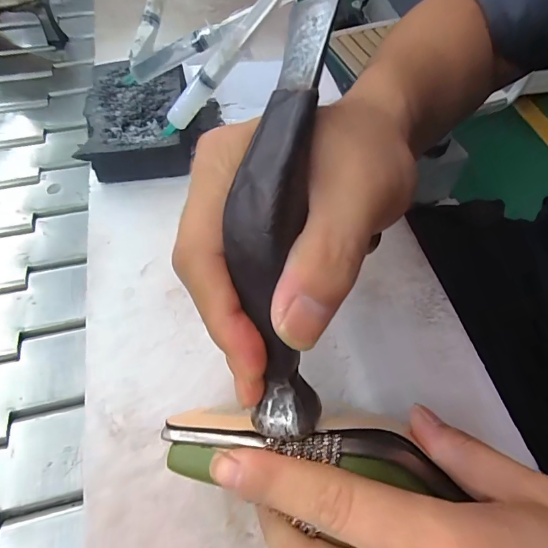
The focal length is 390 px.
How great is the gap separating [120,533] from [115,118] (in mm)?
295

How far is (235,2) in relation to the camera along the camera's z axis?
50.5cm

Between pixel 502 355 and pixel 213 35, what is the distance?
485 mm

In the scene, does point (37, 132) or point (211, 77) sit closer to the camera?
point (211, 77)

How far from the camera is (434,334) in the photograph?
26.6 centimetres

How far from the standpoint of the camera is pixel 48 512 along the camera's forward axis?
26.5 cm

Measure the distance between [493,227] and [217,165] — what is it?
1.512ft

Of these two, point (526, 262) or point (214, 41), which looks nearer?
point (214, 41)

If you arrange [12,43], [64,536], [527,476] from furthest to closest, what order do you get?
1. [12,43]
2. [64,536]
3. [527,476]

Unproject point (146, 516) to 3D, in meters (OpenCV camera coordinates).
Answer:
(-0.067, 0.128, 0.212)

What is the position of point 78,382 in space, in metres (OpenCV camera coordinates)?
(-0.146, 0.082, 0.303)

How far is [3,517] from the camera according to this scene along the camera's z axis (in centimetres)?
26.2

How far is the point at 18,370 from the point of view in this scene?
1.021 ft

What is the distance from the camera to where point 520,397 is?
0.46m

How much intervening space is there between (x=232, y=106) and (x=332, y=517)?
360mm

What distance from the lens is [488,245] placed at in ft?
1.62

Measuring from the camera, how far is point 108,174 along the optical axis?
32.5 cm

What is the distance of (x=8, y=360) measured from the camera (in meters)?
0.32

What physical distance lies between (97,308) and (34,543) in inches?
5.81

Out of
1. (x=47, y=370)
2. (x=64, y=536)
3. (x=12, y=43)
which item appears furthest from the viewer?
(x=12, y=43)

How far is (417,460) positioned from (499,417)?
9.8cm

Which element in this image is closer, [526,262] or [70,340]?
[70,340]

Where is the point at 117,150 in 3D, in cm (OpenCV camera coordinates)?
(-12.2, -9.7, 30.9)
